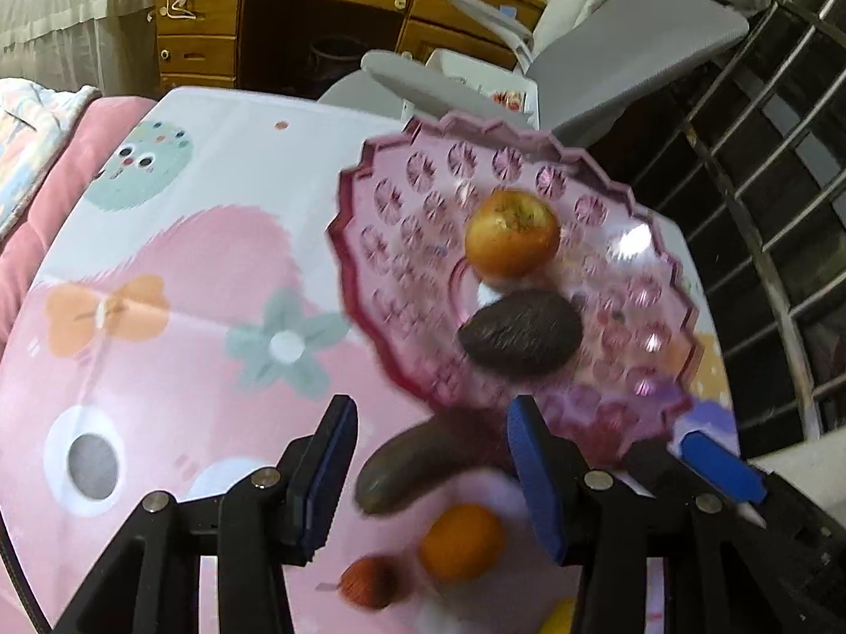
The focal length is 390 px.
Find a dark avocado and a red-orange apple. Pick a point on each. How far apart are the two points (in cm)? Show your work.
Dark avocado: at (519, 333), depth ≈ 21.7 cm
Red-orange apple: at (511, 233), depth ≈ 25.0 cm
Offset in the image plane ≈ 6.5 cm
Depth offset = 25.0 − 21.7 = 3.3 cm
Distance = √(offset in the image plane² + depth offset²) = √(6.5² + 3.3²) = 7.3 cm
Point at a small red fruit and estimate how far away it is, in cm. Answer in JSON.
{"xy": [372, 583], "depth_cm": 14.9}
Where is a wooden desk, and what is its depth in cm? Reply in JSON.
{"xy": [306, 9], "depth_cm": 106.1}
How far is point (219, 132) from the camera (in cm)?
29.3
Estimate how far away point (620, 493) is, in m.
0.068
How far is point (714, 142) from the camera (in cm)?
52.2
